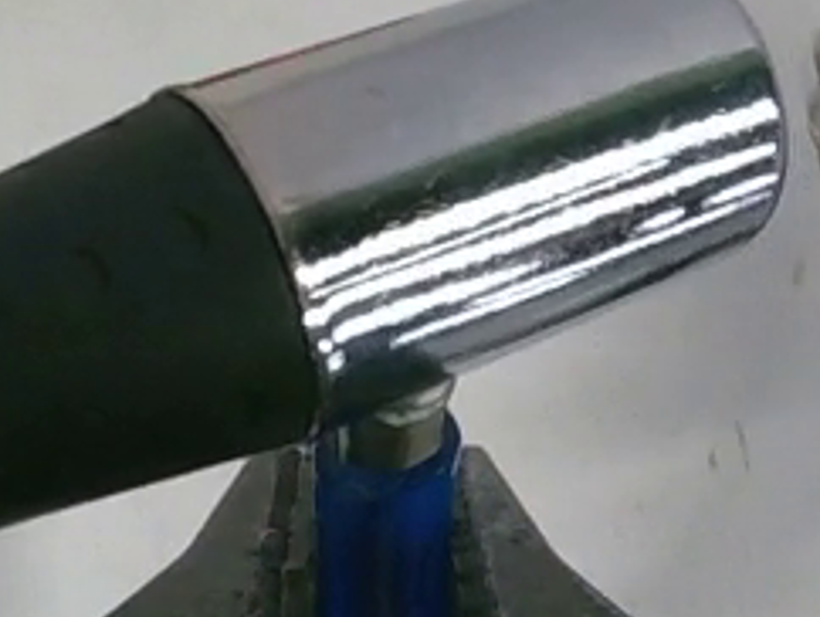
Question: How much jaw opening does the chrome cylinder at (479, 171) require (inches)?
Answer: 0.9 inches.

